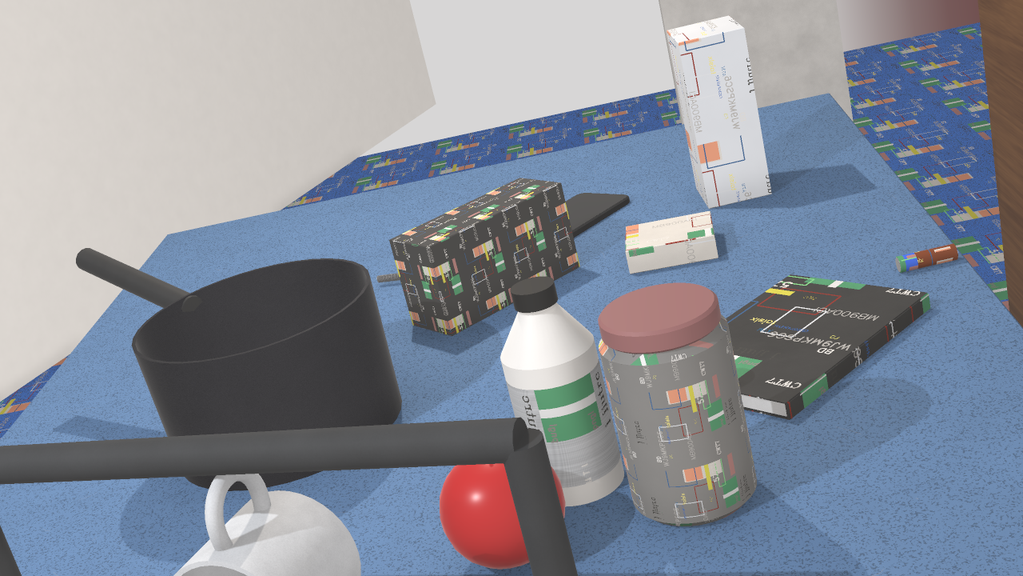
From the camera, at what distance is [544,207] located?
129.1 cm

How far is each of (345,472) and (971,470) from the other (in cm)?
46.4

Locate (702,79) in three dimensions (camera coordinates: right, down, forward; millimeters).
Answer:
(194, -212, 1354)

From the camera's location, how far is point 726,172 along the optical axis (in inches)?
54.73

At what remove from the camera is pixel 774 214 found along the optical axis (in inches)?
52.90

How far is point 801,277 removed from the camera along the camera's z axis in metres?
1.148

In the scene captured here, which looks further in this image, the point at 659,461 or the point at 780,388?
the point at 780,388

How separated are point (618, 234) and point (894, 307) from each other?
0.401 m

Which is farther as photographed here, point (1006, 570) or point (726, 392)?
point (726, 392)

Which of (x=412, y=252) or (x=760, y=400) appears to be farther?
(x=412, y=252)

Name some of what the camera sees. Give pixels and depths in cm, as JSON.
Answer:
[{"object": "jar", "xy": [677, 403], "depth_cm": 81.6}, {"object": "bottle", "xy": [562, 392], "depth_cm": 87.9}]

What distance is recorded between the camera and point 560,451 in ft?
2.938

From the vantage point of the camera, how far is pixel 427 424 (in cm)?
67.8

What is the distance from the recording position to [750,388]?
3.217 ft

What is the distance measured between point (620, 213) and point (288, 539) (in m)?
0.789

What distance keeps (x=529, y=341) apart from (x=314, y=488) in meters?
0.248

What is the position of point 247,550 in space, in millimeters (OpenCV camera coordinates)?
(-144, 143, 723)

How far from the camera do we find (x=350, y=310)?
1.042 m
